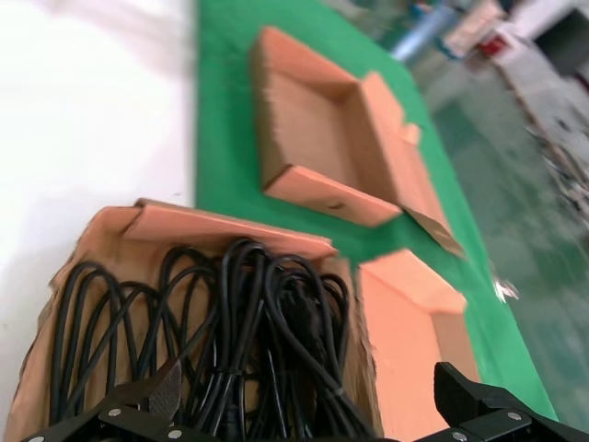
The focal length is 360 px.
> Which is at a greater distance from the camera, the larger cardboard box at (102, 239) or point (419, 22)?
point (419, 22)
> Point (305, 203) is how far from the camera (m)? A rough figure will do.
0.41
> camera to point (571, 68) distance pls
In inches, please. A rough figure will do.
197
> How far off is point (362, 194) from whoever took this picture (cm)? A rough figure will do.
41
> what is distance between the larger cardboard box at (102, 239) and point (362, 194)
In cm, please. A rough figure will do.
26
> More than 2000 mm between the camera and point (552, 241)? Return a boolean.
True
